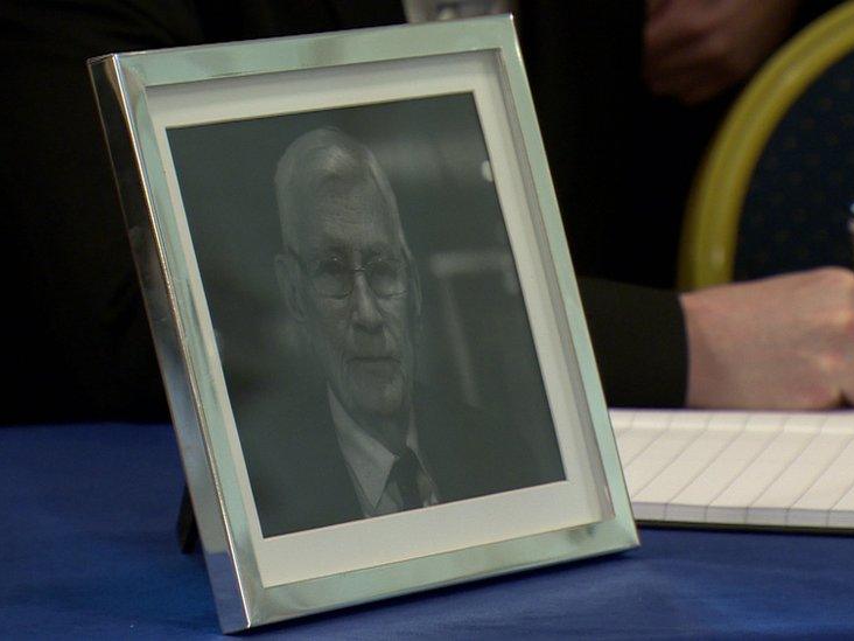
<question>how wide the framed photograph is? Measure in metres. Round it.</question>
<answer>0.26</answer>
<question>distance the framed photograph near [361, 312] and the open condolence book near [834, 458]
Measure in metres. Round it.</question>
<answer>0.31</answer>
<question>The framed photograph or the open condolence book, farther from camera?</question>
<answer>open condolence book</answer>
